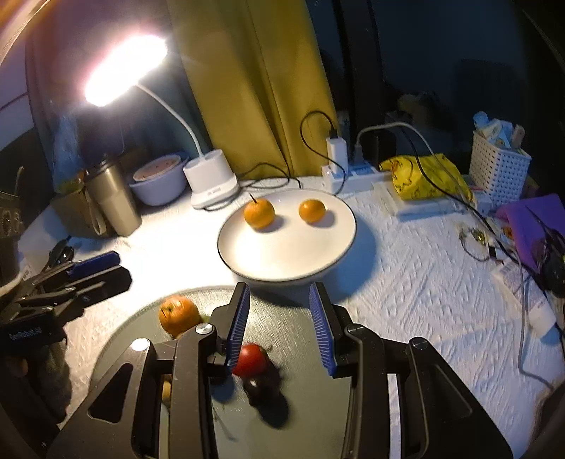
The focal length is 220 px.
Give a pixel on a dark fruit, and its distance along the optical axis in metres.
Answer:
(255, 387), 0.133 metres

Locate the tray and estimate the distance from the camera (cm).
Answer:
(130,327), 20.8 cm

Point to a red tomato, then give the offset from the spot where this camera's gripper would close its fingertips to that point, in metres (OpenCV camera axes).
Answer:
(250, 360), offset (-0.024, 0.066, 0.019)

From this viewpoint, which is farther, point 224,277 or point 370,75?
point 370,75

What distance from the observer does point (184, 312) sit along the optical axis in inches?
7.35

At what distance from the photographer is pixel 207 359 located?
0.216 ft

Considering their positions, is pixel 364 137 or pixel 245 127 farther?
pixel 245 127

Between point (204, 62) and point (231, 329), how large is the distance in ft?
1.326

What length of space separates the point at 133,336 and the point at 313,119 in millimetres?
426

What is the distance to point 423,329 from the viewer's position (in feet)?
0.516

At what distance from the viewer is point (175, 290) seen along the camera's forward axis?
252mm

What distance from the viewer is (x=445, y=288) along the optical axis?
18.1 centimetres

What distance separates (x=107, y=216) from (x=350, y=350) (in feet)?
1.502

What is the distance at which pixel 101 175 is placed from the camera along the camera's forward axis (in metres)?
0.281

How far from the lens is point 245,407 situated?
0.443ft

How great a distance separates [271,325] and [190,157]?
391 millimetres

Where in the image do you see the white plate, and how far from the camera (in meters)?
(283, 254), 0.268 meters

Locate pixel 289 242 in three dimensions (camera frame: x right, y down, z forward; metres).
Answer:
(0.013, 0.015, 0.282)

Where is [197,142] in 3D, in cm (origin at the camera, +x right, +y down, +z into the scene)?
(-16.5, -17.8, 39.0)

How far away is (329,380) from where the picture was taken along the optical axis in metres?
0.145
